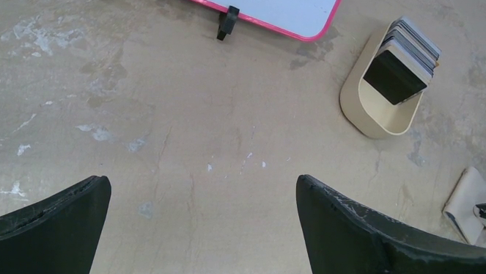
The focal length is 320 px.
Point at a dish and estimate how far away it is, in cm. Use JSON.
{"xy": [363, 108], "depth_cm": 41.1}
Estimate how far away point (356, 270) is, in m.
0.09
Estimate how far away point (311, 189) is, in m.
0.12
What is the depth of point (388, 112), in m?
0.48
